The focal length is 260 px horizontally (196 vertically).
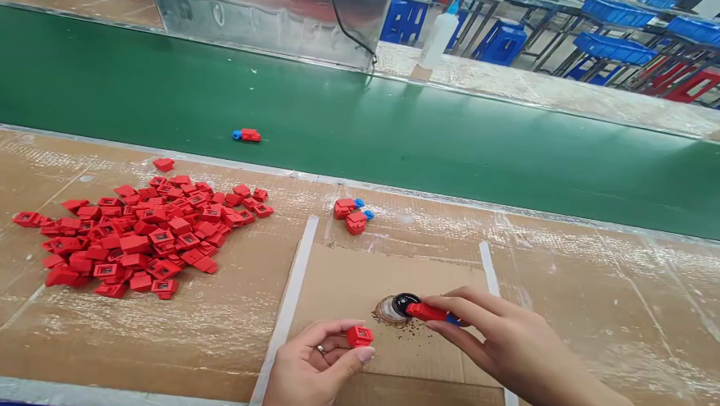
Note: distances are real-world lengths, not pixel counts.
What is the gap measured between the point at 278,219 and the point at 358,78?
77.0 centimetres

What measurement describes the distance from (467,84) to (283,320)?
1082 millimetres

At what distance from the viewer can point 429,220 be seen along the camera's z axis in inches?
17.65

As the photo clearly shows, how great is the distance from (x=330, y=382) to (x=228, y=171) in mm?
409

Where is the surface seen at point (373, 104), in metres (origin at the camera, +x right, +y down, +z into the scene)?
(0.031, -0.335, 0.774)

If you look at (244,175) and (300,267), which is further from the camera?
(244,175)

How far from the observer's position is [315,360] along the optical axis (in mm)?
219

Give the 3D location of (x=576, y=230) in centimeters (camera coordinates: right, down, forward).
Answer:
(39.7, 7.2, 52.8)

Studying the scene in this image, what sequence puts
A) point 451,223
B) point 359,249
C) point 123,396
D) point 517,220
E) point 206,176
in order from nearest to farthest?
point 123,396, point 359,249, point 206,176, point 451,223, point 517,220

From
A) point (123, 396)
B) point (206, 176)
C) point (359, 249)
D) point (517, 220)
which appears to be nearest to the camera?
point (123, 396)

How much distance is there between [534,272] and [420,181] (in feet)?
0.895

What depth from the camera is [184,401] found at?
0.187 m

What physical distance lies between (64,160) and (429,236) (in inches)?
22.96

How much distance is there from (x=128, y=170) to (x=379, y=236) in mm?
412

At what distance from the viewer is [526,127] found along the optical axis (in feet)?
2.755

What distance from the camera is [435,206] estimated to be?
48.0 cm

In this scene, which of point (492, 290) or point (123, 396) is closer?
point (123, 396)

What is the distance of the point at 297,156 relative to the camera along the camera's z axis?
1.670 ft

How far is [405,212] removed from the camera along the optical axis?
17.62 inches

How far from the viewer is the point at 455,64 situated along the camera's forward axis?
3.725 ft

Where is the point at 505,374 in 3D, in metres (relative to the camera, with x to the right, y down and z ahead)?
(0.111, 0.171, 0.184)

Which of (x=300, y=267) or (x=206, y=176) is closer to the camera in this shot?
(x=300, y=267)

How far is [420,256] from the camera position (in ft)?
1.241
